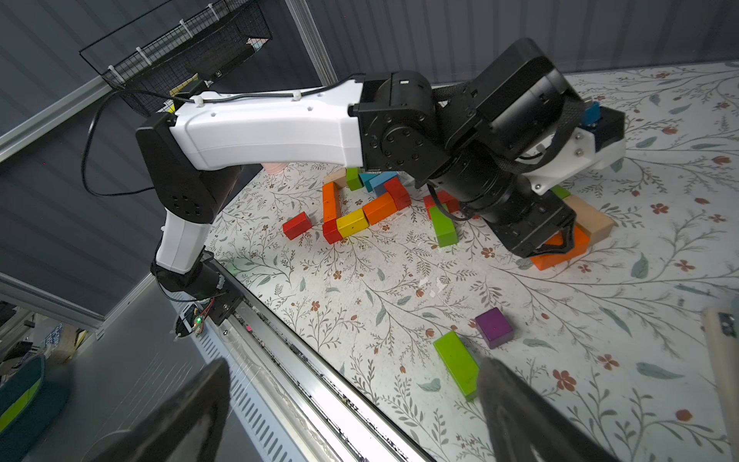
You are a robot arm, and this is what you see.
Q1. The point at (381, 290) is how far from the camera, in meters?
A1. ~0.419 m

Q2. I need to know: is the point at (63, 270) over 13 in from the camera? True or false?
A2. True

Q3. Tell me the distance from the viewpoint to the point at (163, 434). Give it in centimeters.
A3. ~6.0 cm

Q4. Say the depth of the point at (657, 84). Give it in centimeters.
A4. ~44.6 cm

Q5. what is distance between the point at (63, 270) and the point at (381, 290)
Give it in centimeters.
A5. ~76.9 cm

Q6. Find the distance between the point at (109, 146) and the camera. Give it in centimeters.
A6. ~62.1 cm

